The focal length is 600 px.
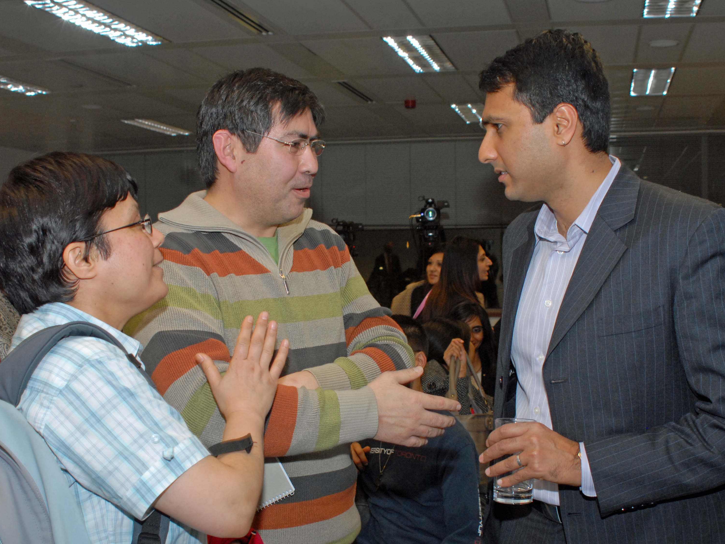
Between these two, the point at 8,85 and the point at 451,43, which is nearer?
the point at 451,43

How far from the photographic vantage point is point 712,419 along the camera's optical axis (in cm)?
106

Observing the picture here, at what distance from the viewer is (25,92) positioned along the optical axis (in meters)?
5.71

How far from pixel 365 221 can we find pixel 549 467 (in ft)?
24.3

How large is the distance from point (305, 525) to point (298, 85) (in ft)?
3.19

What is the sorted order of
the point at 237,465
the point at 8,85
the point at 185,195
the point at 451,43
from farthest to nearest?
the point at 185,195 > the point at 8,85 > the point at 451,43 > the point at 237,465

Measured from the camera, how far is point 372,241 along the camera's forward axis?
841 cm

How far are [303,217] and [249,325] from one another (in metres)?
0.50

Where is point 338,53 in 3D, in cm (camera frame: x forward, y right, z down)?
(475, -19, -174)

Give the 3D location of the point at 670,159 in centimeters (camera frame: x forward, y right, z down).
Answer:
(778, 402, -146)

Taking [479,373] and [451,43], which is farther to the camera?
[451,43]

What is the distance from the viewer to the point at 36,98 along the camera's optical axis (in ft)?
19.3

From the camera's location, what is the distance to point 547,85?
53.9 inches

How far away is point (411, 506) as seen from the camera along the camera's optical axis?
2.05m

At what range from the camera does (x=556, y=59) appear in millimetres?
1369

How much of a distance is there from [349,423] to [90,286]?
20.2 inches

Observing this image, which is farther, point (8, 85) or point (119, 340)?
point (8, 85)

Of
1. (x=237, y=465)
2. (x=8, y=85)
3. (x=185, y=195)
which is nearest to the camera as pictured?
(x=237, y=465)

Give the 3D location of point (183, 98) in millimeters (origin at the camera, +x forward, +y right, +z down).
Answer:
(6035, -1811, -1755)

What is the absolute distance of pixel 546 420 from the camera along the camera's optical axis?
1.33 meters

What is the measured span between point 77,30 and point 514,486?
435 centimetres

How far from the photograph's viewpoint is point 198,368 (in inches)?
43.2

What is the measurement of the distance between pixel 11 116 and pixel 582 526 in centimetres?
733
